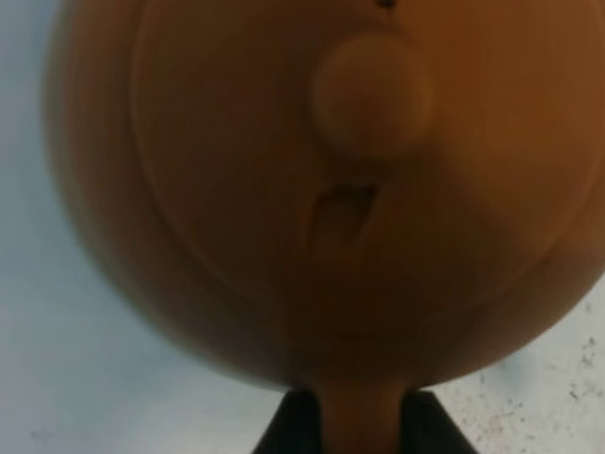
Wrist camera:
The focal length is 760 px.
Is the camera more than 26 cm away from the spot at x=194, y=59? No.
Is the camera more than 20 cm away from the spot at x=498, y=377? No.
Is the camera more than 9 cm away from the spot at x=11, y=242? Yes.
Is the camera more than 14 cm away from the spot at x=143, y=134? No.
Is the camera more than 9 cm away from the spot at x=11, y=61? Yes.
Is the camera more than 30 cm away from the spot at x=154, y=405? No.
